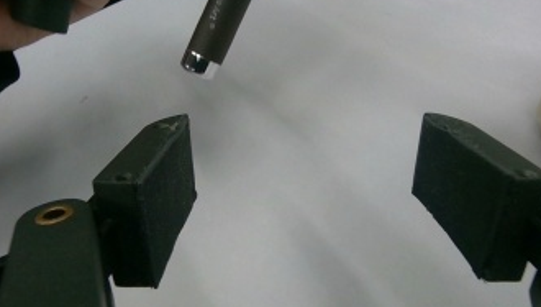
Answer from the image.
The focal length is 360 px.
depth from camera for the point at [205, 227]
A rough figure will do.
196 millimeters
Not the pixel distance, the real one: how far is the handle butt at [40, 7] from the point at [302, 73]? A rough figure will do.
164 millimeters
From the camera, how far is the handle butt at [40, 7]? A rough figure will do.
171 millimeters
